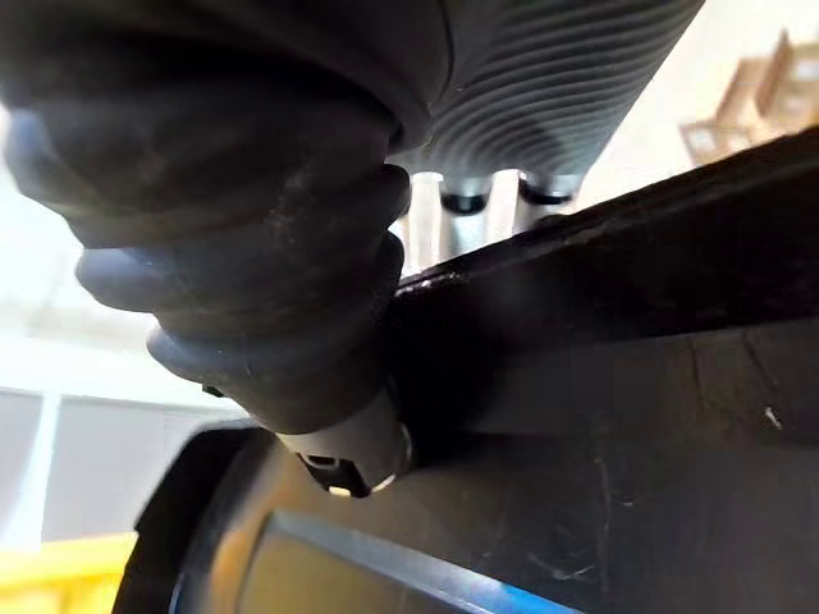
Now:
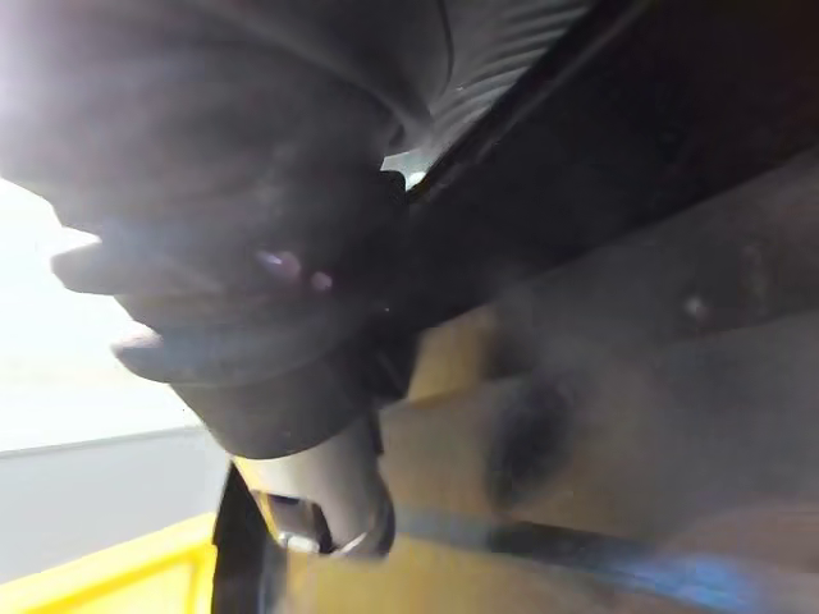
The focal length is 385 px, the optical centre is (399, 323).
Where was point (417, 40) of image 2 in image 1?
on the gripper
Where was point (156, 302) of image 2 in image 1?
on the gripper
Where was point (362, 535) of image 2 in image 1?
on the gripper
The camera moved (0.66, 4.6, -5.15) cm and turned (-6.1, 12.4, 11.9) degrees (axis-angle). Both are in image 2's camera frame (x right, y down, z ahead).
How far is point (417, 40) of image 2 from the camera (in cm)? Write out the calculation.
Same point in image 1: it moves with the camera, so can't triangulate
Depth by eye ≈ 6.1 cm
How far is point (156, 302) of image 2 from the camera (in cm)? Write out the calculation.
Same point in image 1: it moves with the camera, so can't triangulate
Depth by eye ≈ 6.1 cm
